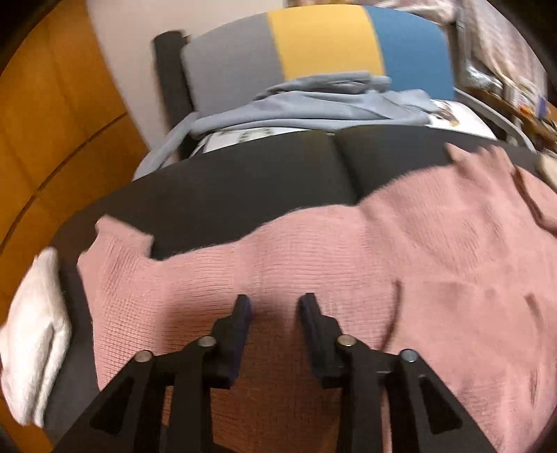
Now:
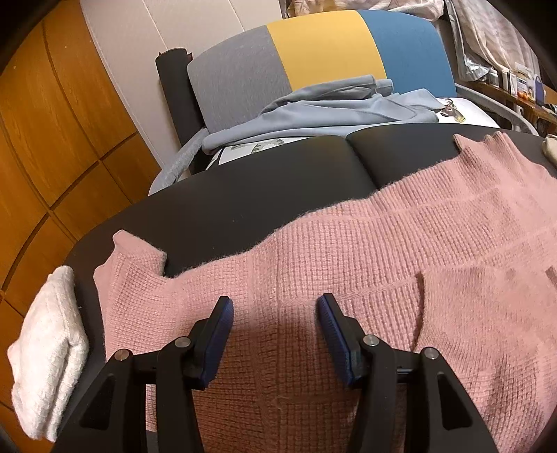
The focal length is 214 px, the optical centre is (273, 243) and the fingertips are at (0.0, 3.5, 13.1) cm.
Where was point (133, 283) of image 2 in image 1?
[123, 264]
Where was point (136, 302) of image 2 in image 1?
[124, 283]
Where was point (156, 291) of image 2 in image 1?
[143, 273]
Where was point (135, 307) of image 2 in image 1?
[124, 288]
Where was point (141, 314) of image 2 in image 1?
[129, 295]
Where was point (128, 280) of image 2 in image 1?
[119, 261]
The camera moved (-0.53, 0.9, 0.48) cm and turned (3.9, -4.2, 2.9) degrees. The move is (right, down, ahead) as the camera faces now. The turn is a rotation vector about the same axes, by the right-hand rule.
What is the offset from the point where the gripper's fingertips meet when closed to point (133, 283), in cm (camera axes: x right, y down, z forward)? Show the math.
Match in image 1: (123, 264)
Lens distortion: too large to triangulate
Depth ≈ 15.3 cm
Right of the camera ≈ -12.0 cm
Down from the camera ≈ 3.4 cm
Offset = (right, down, depth) − fingertips = (-12.0, 3.4, 15.3) − (0.0, 3.5, 13.1) = (-12.0, -0.1, 2.2) cm
Between the fingers? no
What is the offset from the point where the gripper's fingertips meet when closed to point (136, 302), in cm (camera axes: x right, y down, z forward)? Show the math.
Match in image 1: (124, 283)
Lens distortion: too large to triangulate
Depth ≈ 14.4 cm
Right of the camera ≈ -11.2 cm
Down from the camera ≈ 4.8 cm
Offset = (right, down, depth) − fingertips = (-11.2, 4.8, 14.4) − (0.0, 3.5, 13.1) = (-11.2, 1.3, 1.3) cm
Between the fingers? no
